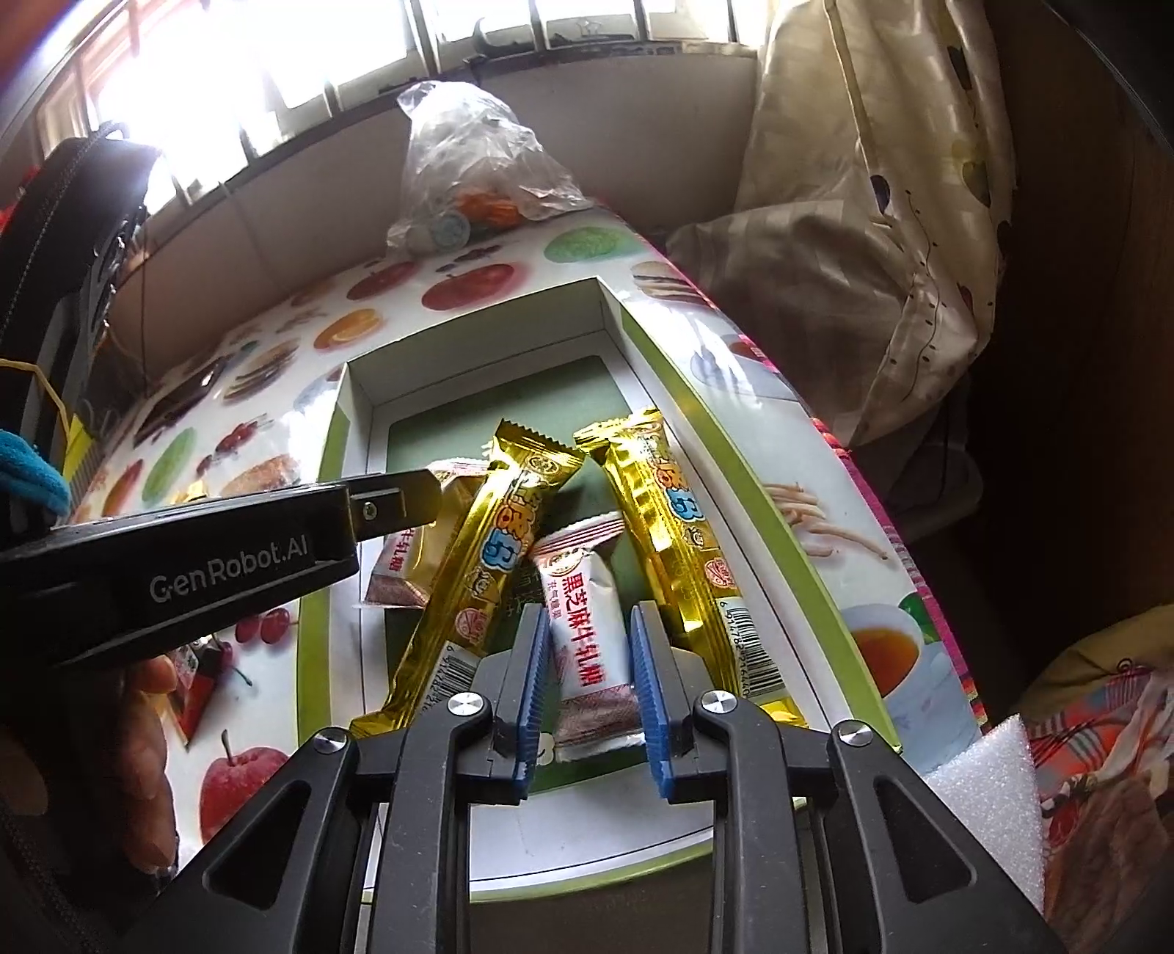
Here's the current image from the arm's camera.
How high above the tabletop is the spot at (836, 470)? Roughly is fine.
approximately 0 millimeters
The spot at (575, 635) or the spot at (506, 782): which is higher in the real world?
the spot at (506, 782)
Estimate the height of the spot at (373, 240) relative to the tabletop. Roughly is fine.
approximately 20 millimeters
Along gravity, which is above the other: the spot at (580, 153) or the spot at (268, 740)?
the spot at (580, 153)
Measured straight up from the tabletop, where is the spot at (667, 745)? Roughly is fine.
approximately 51 millimeters
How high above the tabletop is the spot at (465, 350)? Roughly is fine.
approximately 16 millimeters
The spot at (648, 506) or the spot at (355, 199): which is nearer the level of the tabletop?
the spot at (648, 506)
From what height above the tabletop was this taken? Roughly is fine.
approximately 134 millimeters
